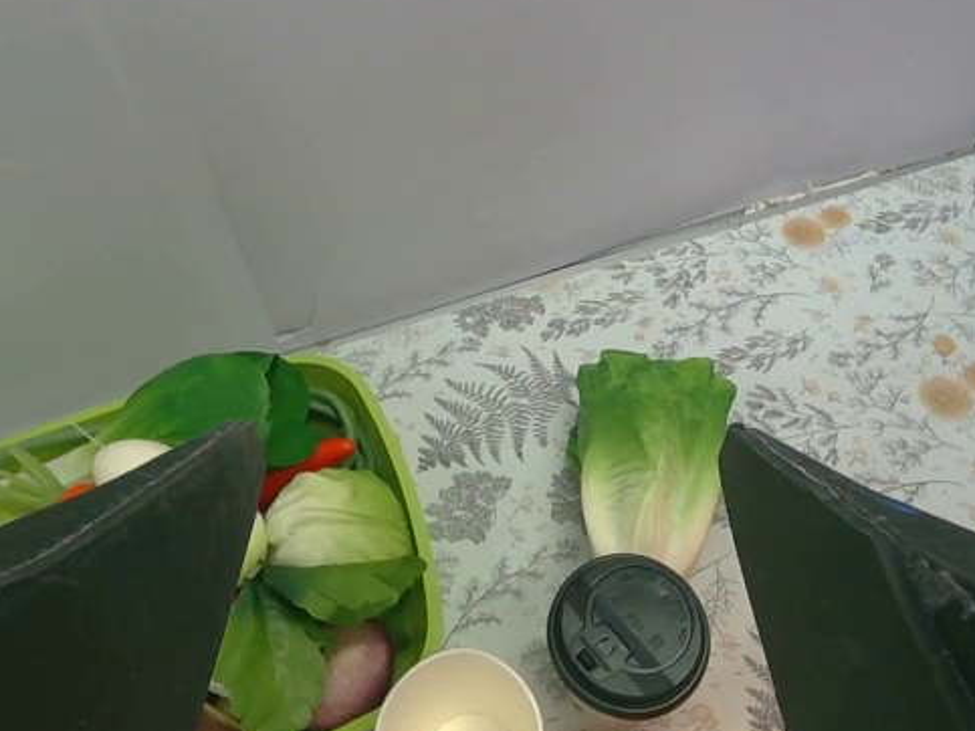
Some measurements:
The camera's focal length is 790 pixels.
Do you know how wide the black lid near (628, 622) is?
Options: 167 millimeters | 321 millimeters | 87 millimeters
87 millimeters
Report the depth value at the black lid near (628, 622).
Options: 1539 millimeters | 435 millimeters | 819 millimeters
435 millimeters
